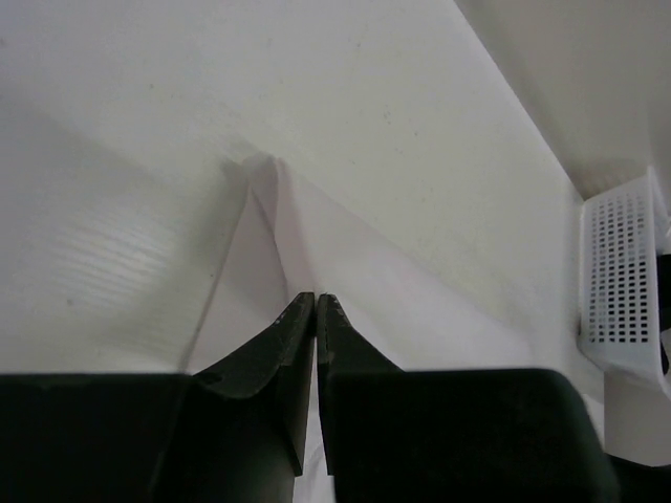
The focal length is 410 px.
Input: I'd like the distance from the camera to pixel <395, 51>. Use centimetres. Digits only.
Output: 36
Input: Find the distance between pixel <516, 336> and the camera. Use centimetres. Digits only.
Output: 48
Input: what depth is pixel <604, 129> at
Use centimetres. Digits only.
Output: 61
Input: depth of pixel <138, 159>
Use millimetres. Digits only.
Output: 199
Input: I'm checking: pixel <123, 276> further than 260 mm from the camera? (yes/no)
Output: no
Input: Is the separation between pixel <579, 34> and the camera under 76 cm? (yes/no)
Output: yes
